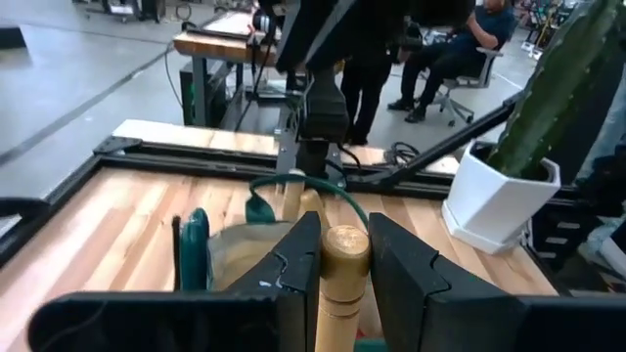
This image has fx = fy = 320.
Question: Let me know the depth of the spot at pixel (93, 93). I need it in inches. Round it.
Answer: It's about 107 in away.

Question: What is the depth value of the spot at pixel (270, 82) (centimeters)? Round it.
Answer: It's about 294 cm away.

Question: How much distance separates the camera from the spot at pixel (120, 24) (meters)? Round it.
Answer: Approximately 4.50 m.

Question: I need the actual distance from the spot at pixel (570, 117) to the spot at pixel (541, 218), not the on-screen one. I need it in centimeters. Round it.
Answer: approx 30 cm

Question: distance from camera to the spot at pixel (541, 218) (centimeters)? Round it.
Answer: It's about 64 cm away.

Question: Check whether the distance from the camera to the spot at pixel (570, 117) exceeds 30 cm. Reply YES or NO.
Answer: YES

